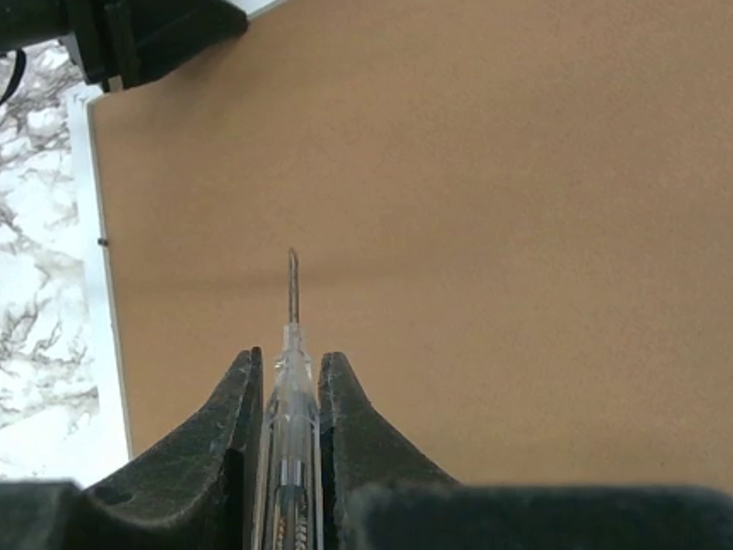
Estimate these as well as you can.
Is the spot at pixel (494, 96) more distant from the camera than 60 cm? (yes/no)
no

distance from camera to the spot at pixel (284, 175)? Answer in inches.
approximately 14.4 in

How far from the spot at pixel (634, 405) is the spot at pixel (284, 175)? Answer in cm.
approximately 20.7 cm

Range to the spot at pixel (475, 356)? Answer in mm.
approximately 308 mm

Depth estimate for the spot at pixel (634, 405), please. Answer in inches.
approximately 10.9 in

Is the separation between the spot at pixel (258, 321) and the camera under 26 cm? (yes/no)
no

